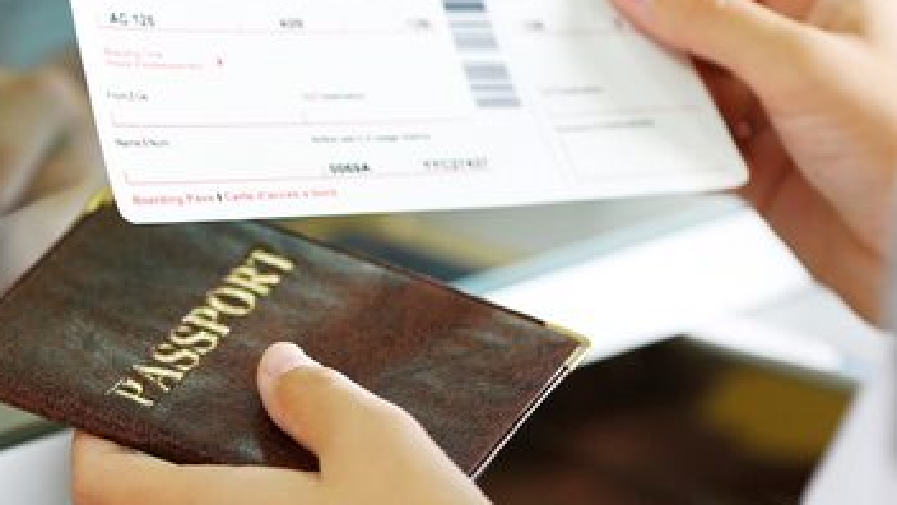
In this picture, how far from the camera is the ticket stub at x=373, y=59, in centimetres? 80.6 cm.
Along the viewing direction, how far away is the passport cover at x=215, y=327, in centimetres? 78.0 cm.
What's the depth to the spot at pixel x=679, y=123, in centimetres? 83.5 cm.
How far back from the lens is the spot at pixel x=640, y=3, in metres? 0.843 m.
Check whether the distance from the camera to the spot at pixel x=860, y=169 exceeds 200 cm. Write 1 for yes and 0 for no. 0
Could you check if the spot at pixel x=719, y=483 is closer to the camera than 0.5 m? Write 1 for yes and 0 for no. 0
